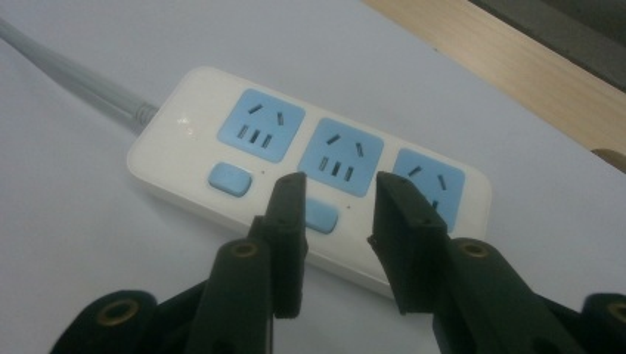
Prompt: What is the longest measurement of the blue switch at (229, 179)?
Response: 1.9 cm.

